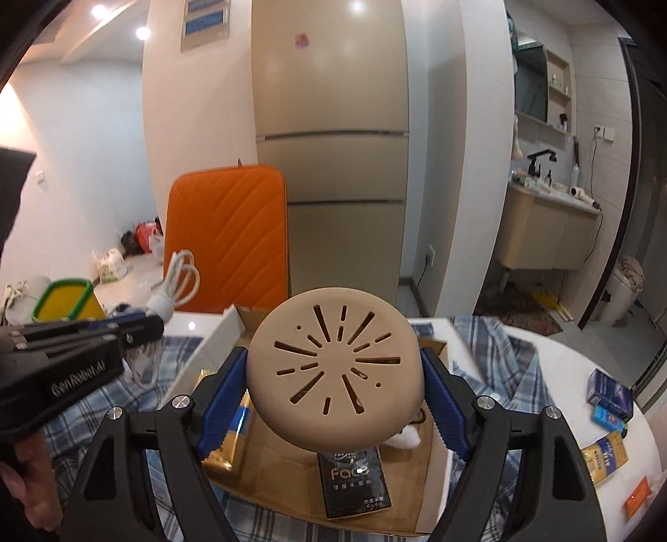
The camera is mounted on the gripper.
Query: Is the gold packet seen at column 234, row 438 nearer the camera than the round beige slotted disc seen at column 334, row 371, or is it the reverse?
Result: the round beige slotted disc
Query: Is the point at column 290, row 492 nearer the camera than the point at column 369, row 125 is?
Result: yes
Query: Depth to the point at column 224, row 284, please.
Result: 53.7 cm
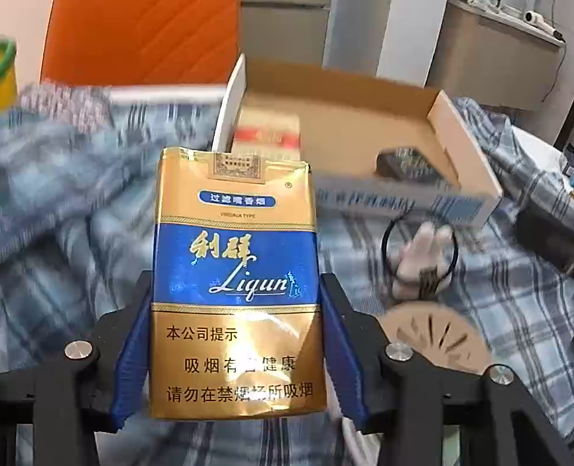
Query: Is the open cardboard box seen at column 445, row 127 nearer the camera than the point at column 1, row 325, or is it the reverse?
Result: the point at column 1, row 325
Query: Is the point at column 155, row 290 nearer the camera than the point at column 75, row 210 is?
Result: yes
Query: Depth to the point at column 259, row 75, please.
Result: 37.5 cm
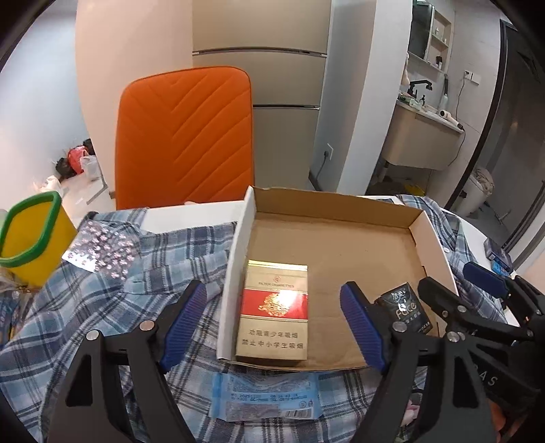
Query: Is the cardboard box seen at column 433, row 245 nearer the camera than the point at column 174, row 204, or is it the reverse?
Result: the cardboard box seen at column 433, row 245
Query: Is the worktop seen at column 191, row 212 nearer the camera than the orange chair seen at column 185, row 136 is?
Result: yes
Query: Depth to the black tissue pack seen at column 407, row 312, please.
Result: 16.2 cm
